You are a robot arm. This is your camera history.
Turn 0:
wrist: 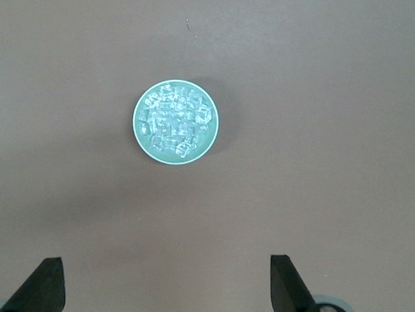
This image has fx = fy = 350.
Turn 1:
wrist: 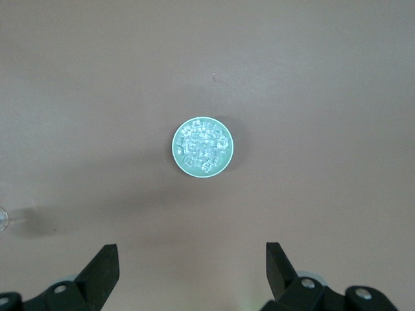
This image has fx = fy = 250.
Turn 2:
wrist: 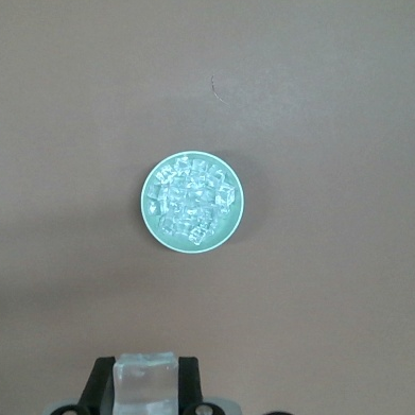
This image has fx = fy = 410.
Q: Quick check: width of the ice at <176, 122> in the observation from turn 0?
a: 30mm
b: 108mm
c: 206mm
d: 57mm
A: b
